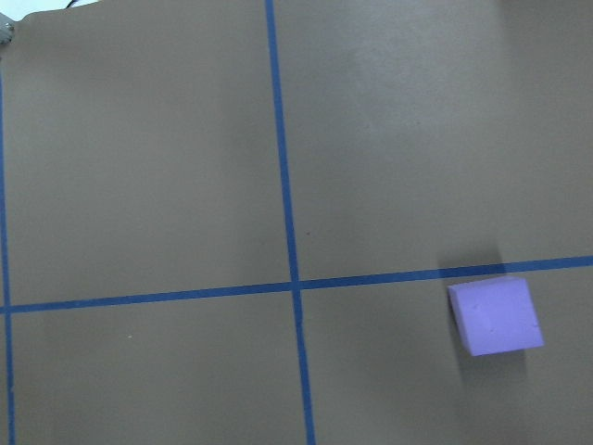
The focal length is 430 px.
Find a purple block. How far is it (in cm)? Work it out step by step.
Location: (495, 312)
Edges: (489, 279), (502, 352)
Size in pixels = √((502 − 489)² + (352 − 279)²) = 74 px
Real size ≈ 6.7 cm
Depth = focal length × real size / size in pixels = 430 × 6.7 / 74 = 38.9 cm
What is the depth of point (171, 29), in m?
0.560
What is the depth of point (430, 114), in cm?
49.1
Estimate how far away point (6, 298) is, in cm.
59.4
